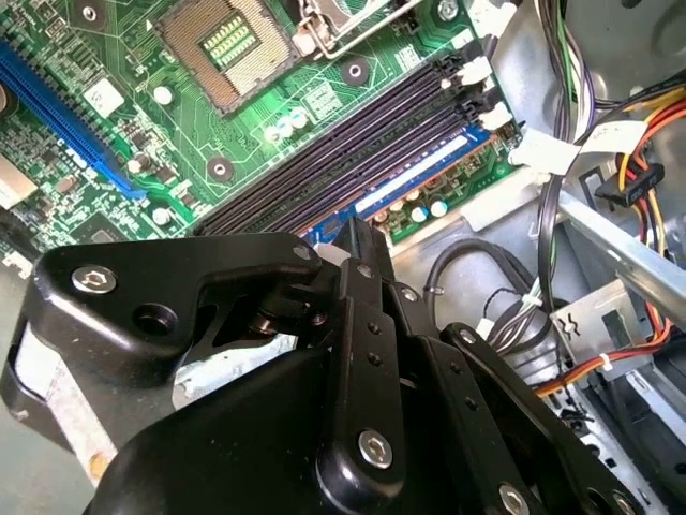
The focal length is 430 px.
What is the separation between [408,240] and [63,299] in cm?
18.6

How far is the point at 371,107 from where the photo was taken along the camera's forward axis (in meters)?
0.181

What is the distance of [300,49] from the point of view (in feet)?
0.572

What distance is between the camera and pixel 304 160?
0.192 meters

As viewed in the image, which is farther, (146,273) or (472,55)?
(472,55)

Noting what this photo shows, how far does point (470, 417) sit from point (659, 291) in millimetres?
125

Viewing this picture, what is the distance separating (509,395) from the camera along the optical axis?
0.327 feet

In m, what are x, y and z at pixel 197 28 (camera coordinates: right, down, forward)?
(-0.058, -0.091, 0.168)

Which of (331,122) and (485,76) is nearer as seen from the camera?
(485,76)

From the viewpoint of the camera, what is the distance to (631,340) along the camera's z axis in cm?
20.2

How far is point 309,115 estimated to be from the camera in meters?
0.188

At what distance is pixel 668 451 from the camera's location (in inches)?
7.92

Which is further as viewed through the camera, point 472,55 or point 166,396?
point 472,55

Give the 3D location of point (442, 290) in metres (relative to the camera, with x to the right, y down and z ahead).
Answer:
(0.053, 0.018, 0.226)

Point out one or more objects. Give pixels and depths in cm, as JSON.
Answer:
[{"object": "bare CPU socket", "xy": [227, 48], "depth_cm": 17.3}]

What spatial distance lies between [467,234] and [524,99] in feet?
0.242

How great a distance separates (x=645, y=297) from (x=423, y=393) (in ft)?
0.441

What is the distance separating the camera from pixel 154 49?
0.173 meters
